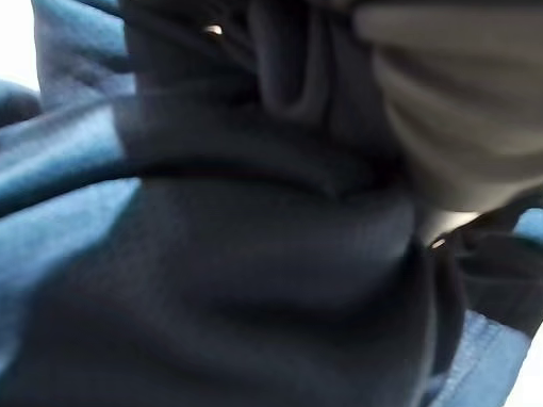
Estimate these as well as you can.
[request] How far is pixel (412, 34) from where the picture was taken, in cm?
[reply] The camera is 6.5 cm from pixel (412, 34).
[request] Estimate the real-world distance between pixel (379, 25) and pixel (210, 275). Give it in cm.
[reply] Roughly 5.8 cm in a straight line.
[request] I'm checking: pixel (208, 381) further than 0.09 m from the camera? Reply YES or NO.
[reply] NO
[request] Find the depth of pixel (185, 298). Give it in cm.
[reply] That's 6.4 cm.
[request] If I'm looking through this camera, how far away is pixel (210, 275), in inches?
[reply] 2.5 in, roughly.
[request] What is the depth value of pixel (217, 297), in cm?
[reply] Looks like 6.5 cm.
